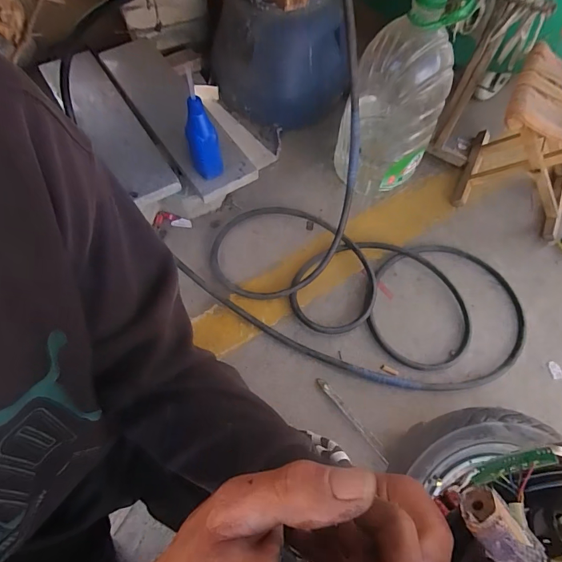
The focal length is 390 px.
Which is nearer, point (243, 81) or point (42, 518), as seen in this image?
point (42, 518)

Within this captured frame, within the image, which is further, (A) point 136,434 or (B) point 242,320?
(B) point 242,320

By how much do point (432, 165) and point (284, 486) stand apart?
43.79 inches

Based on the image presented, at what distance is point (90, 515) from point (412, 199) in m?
0.979

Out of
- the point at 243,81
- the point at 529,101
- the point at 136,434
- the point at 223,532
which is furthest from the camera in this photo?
the point at 243,81

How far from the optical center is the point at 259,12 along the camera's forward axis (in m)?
0.976

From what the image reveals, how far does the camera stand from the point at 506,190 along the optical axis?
106.4 cm

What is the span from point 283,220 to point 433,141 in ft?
1.658

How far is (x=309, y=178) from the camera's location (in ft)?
3.485

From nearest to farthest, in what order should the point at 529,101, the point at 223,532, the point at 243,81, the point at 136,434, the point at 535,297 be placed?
the point at 223,532 → the point at 136,434 → the point at 529,101 → the point at 535,297 → the point at 243,81

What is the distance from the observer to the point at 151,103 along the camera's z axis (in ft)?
4.133

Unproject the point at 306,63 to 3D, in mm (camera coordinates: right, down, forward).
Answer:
(67, -560, 1036)

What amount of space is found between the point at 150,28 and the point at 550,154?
106.1cm

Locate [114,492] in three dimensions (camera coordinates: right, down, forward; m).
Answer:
(-0.195, 0.248, 0.445)

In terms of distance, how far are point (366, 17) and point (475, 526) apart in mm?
1294

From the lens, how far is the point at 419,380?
81.0 centimetres

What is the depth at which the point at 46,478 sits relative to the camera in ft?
1.152

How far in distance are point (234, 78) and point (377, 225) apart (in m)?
0.562

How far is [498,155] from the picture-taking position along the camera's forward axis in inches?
43.06

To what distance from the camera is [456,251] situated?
3.199ft

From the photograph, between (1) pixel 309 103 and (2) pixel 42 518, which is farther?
(1) pixel 309 103

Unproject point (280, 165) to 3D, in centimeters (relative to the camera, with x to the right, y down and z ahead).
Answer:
(0.1, -31.2, 108.0)

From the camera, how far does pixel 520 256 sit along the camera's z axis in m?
0.964
